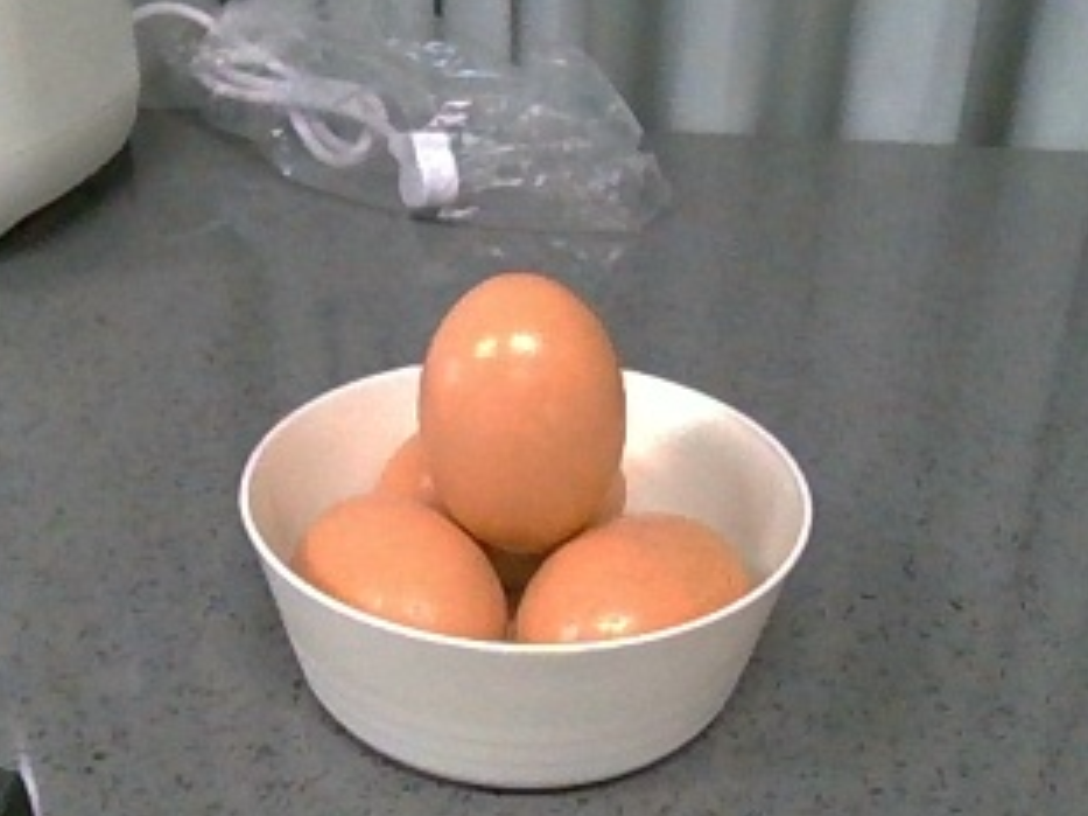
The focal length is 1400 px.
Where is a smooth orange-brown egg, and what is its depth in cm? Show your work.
Pixel: (648, 572)
Opposite edges: (522, 597), (735, 554)
Size in the image = √((735 − 522)² + (597 − 554)²) = 217 px
Actual size ≈ 4.4 cm
Distance = focal length × actual size ÷ size in the image = 1400 × 4.4 ÷ 217 = 28.4 cm
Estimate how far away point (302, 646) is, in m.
0.281
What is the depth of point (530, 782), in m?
0.270
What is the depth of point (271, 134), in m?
0.624
